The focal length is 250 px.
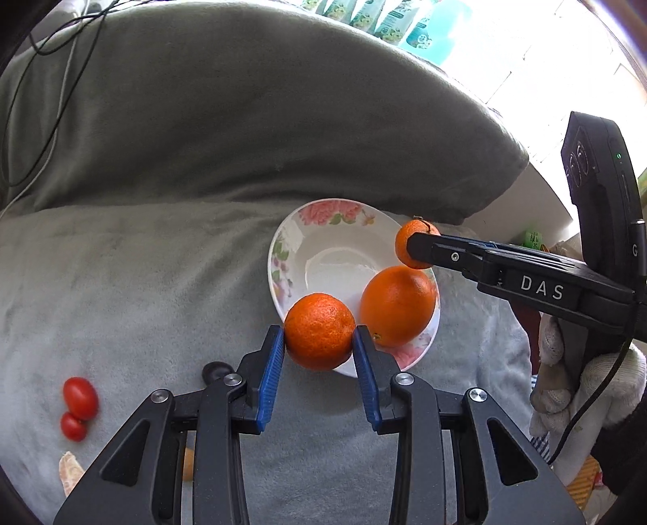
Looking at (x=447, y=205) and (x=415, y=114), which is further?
(x=447, y=205)

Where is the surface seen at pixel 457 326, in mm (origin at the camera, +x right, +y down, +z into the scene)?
(172, 72, 271)

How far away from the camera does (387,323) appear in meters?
0.181

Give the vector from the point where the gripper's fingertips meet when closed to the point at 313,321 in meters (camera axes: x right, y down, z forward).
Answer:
(-0.002, -0.010, -0.016)

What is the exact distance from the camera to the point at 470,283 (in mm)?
323

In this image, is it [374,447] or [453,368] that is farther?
[453,368]

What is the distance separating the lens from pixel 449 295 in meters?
0.293

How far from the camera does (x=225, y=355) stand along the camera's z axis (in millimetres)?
172

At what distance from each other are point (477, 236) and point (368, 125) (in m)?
0.318

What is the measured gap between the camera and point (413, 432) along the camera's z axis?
54 millimetres

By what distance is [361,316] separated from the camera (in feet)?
0.655

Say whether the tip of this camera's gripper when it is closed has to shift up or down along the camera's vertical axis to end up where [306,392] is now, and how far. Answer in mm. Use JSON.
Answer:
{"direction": "down", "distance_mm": 63}

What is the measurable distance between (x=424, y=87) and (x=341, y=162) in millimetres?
127

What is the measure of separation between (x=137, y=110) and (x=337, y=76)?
17.8 cm

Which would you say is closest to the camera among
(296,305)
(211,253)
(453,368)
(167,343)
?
(296,305)

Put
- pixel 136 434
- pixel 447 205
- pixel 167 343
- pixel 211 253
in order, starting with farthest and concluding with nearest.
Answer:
pixel 447 205 > pixel 211 253 > pixel 167 343 > pixel 136 434

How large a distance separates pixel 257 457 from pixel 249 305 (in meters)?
0.124

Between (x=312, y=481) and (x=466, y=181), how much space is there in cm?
40.9

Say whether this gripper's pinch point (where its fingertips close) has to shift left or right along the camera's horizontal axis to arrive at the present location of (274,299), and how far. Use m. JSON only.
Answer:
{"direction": "left", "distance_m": 0.032}

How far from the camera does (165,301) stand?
0.562 feet

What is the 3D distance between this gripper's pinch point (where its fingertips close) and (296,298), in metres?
0.070

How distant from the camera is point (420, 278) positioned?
0.193m

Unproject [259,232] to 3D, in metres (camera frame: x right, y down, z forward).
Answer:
(-0.057, -0.034, 0.232)

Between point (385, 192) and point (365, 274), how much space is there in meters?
0.128

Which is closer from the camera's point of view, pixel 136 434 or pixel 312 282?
pixel 136 434

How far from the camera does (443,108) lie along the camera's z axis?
20.2 centimetres

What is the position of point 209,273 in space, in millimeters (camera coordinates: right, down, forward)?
(-92, 4, 195)
